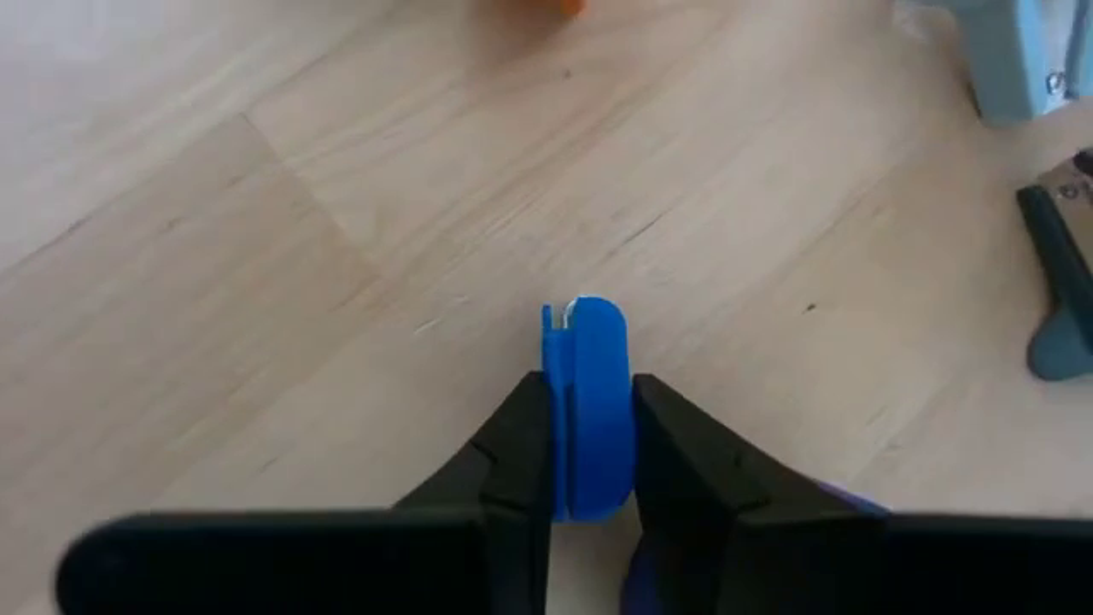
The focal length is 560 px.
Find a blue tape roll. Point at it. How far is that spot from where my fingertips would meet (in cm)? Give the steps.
Where the fingertips would meet: at (600, 402), depth ≈ 10.9 cm
Blue tape roll: at (584, 410), depth ≈ 9.0 cm
Ahead = object depth − fingertip depth = 9.0 − 10.9 = -1.9 cm
Right of the fingertips ≈ -0.4 cm
Down from the fingertips ≈ -0.2 cm
Straight-line distance = √(ahead² + right² + down²) = √((-1.9)² + (-0.4)² + (-0.2)²) = 2.0 cm
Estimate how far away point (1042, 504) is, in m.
0.121
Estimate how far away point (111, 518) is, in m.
0.090
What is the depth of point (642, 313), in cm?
10.6
